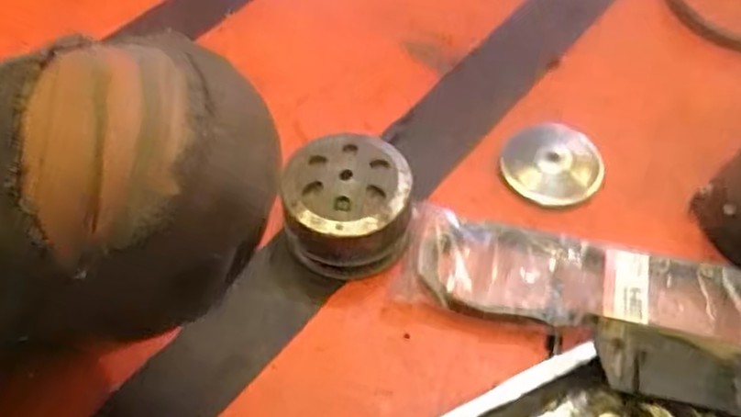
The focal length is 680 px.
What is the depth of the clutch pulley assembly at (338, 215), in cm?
69.4
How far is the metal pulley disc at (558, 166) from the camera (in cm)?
76.6
